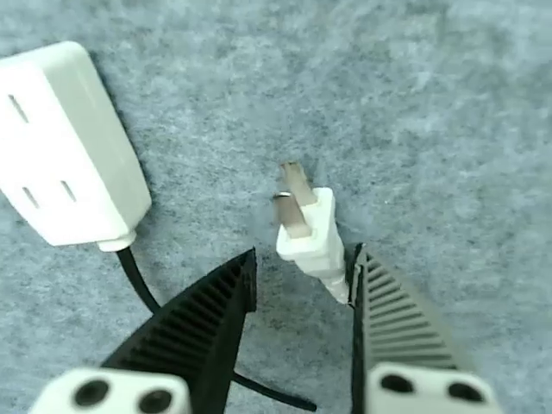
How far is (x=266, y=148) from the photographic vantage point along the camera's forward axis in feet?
0.356

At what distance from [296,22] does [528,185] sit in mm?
77

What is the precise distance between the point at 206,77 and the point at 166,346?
2.56 inches

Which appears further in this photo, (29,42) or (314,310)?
(314,310)

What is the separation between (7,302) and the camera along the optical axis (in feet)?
0.510

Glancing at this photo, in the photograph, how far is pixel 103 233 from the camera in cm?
10.6

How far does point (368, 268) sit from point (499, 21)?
0.068 meters

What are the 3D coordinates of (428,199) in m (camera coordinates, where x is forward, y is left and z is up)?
(0.114, -0.044, 0.002)

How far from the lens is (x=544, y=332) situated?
0.142m

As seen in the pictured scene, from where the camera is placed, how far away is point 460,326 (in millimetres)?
143

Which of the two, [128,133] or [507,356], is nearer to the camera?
[128,133]

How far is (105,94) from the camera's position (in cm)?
10.0

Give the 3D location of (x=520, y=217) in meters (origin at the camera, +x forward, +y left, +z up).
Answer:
(0.114, -0.071, -0.003)

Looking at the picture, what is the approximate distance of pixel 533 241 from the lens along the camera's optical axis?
0.118 meters

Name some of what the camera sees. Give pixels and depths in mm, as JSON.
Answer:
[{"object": "white two-prong plug", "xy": [308, 228], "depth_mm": 105}, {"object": "white outlet block", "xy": [65, 151], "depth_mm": 93}]

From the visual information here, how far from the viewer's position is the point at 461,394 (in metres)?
0.072

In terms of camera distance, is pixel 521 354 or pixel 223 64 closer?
pixel 223 64

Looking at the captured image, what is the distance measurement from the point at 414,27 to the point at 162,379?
0.298ft
